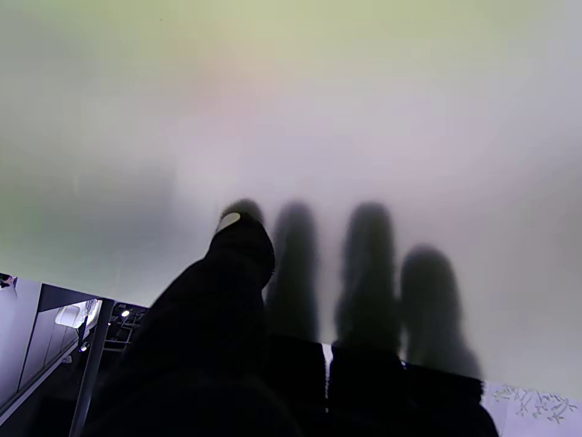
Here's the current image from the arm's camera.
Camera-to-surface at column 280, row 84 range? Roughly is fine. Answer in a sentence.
Along the camera's viewing axis, the surface at column 280, row 84 is 11 centimeters out.
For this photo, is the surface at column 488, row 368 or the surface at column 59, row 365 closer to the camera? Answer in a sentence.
Between the surface at column 488, row 368 and the surface at column 59, row 365, the one that comes first in depth is the surface at column 488, row 368.
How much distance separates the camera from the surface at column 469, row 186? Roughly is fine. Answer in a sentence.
The camera's distance to the surface at column 469, row 186 comes out to 11 centimeters.
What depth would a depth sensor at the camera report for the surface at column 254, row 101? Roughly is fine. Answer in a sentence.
Seen from the camera, the surface at column 254, row 101 lies at a depth of 11 centimeters.
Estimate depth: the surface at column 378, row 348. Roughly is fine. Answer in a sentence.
From the viewpoint of this photo, the surface at column 378, row 348 is 12 centimeters away.
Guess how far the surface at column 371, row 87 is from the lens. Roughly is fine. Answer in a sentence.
The distance between the lens and the surface at column 371, row 87 is 11 centimeters.
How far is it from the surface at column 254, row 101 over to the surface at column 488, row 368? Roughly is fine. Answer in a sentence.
The vector from the surface at column 254, row 101 to the surface at column 488, row 368 has a length of 13 centimeters.
